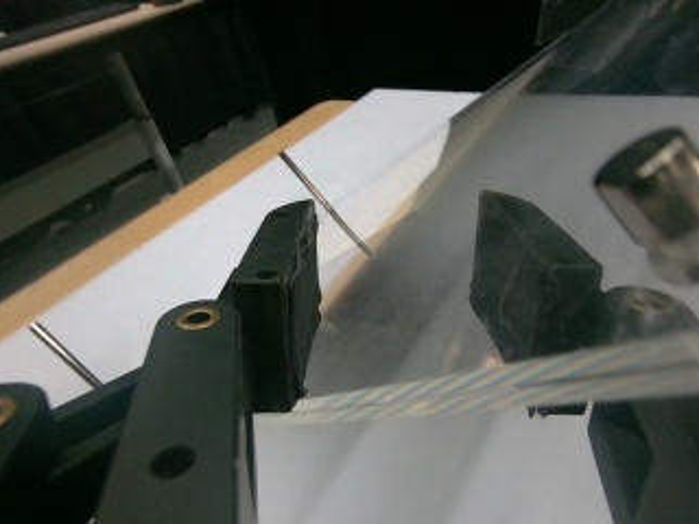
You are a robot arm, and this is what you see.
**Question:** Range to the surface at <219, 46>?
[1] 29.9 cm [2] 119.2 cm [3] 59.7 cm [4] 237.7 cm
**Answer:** [4]

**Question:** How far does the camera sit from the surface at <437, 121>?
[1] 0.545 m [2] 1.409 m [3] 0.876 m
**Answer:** [1]

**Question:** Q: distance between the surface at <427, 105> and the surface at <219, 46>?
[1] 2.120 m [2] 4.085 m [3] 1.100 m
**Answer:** [1]

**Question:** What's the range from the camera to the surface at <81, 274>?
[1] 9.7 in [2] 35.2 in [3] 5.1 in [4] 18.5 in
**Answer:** [4]

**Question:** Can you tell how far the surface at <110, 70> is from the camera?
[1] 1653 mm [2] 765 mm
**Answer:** [1]

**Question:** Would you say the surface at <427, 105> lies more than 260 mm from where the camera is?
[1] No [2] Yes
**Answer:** [2]

